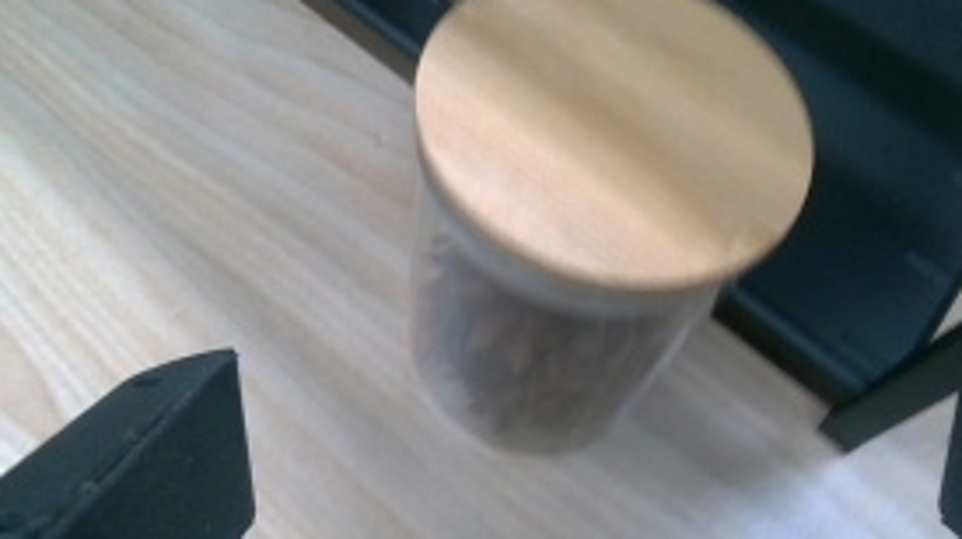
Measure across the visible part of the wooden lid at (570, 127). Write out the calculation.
Physical size ≈ 6.6 cm
Edge pixels: (421, 127), (809, 127)
Size in pixels = 809 - 421 = 388 px
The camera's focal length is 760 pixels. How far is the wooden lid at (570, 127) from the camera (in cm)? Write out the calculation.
Distance from the camera = focal length · physical size / size in pixels = 760 · 6.6 / 388 = 12.9 cm
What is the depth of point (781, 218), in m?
0.120
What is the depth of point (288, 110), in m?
0.221
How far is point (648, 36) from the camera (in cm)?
13.4
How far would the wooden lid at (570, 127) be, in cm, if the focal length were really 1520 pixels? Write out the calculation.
Distance from the camera = focal length · physical size / size in pixels = 1520 · 6.6 / 388 = 25.9 cm
